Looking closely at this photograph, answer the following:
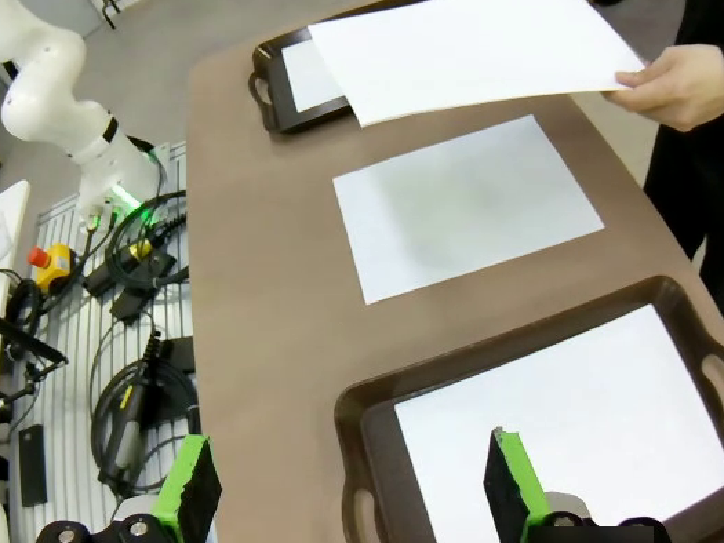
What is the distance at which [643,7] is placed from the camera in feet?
6.937

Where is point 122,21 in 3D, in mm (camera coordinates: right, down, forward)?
(-2166, -2317, 3775)

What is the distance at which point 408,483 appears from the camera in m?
0.447

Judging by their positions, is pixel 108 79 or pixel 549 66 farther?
pixel 108 79

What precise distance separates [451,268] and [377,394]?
0.173m

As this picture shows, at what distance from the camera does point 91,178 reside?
2.886 ft

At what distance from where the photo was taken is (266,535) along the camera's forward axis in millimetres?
454

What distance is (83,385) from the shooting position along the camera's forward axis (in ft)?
2.589

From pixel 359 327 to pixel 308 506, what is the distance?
0.205m

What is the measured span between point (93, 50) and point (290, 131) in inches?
157.64

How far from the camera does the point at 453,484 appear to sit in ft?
1.430

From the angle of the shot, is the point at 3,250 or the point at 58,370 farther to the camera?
the point at 3,250

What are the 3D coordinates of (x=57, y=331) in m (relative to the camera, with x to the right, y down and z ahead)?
(-0.619, 0.117, 0.873)

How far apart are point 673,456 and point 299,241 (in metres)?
0.505

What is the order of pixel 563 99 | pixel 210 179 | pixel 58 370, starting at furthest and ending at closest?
pixel 58 370 > pixel 210 179 > pixel 563 99

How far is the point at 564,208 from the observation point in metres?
0.571

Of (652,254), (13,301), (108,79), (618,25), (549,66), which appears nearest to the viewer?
(549,66)

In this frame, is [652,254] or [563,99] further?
[563,99]

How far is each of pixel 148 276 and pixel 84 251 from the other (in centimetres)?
17.9

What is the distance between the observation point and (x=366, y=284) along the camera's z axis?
0.583 m

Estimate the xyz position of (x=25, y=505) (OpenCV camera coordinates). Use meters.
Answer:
(-0.600, 0.413, 0.671)

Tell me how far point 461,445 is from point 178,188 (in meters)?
0.773

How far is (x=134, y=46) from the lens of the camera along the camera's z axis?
3.330 m
